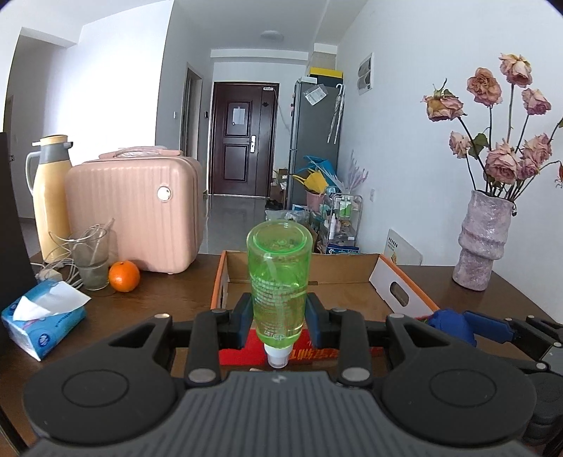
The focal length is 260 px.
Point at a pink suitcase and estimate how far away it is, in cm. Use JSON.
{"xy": [151, 189], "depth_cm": 44.3}
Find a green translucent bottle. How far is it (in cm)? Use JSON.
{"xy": [280, 246], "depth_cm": 11.6}
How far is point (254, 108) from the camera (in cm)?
434.8
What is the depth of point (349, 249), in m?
2.059
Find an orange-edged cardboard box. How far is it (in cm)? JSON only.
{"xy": [348, 281], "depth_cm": 55.2}
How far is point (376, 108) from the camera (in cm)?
178.5
